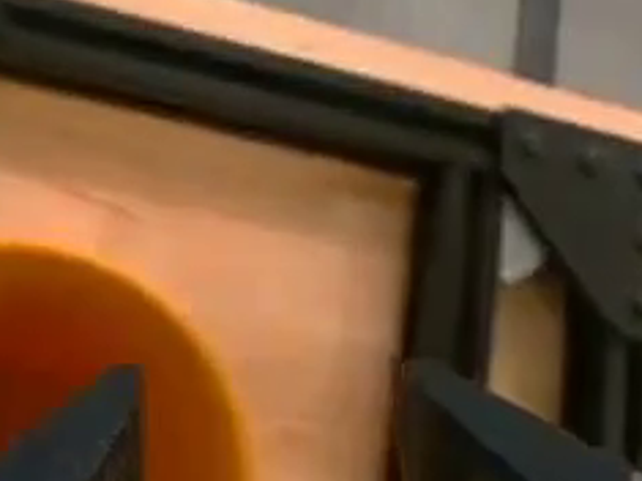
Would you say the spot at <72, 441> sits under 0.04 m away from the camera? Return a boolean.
false
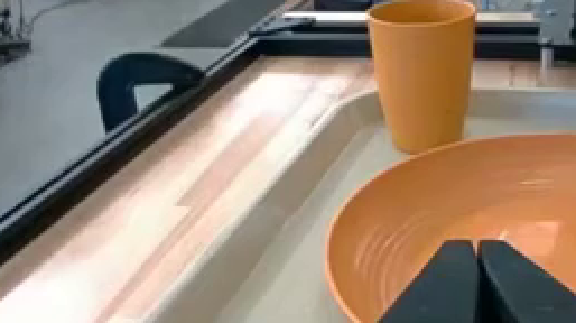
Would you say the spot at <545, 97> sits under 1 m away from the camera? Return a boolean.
true
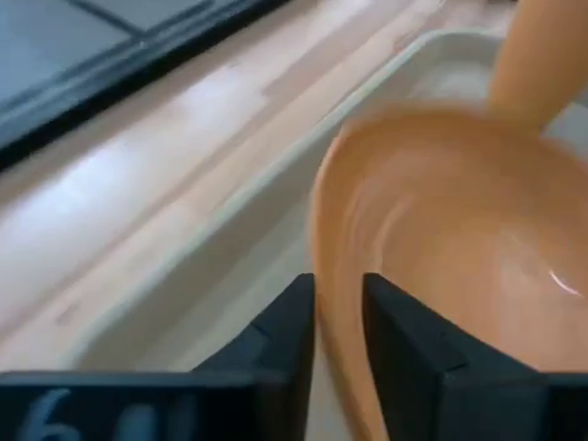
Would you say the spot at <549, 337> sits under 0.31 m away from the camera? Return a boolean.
true
